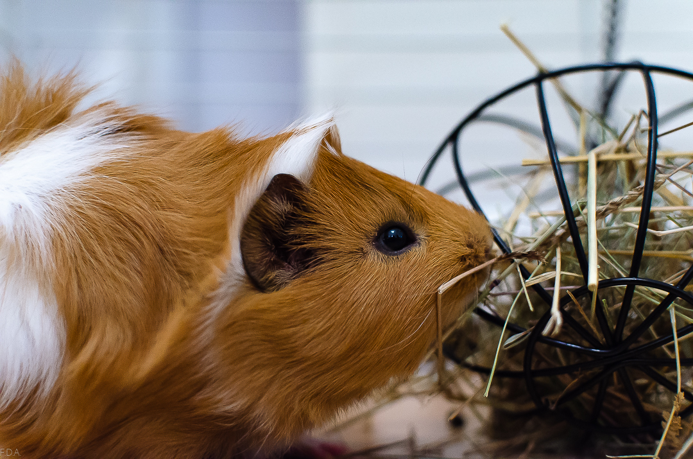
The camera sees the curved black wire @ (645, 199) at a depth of 163 millimetres.
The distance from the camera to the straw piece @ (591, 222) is 171 millimetres.
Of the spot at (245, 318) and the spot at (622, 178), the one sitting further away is the spot at (622, 178).
